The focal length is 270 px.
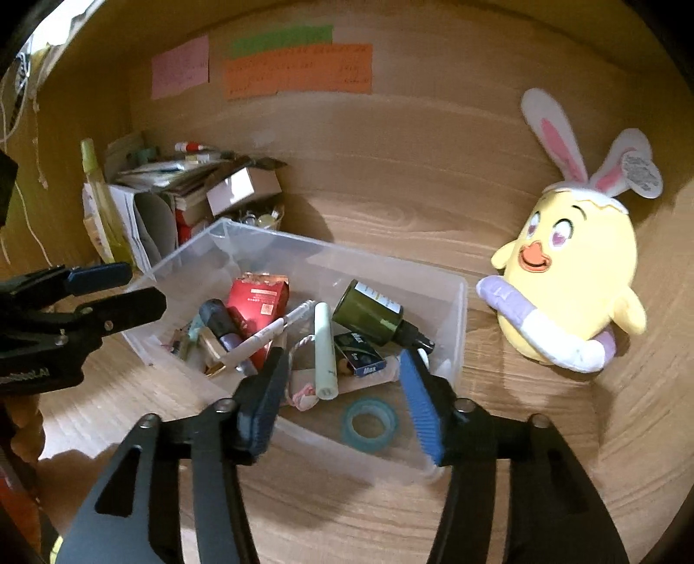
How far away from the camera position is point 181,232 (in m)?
0.312

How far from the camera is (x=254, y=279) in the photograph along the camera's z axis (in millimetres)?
261

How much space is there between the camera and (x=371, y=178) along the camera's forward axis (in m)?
0.306

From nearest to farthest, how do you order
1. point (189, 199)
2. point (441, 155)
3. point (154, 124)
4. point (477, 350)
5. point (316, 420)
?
point (316, 420) < point (477, 350) < point (441, 155) < point (189, 199) < point (154, 124)

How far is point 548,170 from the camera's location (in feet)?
0.713

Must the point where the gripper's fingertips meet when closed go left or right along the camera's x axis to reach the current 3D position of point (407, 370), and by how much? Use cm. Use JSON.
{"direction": "right", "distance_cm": 2.6}

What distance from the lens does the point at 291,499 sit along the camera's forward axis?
13.7 cm

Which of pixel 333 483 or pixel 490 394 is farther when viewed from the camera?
pixel 490 394

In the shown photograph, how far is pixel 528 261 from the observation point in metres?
0.197

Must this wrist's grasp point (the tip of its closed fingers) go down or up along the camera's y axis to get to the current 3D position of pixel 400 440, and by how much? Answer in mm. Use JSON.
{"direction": "down", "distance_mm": 77}

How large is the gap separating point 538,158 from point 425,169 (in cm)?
14.1

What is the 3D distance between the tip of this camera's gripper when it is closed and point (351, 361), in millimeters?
80

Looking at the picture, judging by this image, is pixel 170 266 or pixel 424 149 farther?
pixel 424 149

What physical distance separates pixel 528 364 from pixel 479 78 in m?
0.306

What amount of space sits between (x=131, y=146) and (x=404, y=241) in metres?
0.499

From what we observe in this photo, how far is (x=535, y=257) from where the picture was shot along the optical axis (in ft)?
0.618

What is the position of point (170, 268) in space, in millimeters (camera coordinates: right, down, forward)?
(-160, -18, 213)

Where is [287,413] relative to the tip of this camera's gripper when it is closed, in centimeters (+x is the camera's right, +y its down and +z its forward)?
(-4.3, 6.1, 6.1)

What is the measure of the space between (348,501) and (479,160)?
34.2 cm

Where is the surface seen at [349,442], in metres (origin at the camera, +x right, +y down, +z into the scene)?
(0.006, 0.109, 0.168)

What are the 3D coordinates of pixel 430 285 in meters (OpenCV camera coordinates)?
(0.075, -0.002, 0.222)

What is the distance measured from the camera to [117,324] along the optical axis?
0.309 feet

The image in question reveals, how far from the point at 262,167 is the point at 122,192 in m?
0.186

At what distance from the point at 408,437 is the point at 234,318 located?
0.178 meters

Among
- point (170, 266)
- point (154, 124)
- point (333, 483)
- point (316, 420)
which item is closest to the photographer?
point (333, 483)

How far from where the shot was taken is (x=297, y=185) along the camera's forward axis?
0.340 m
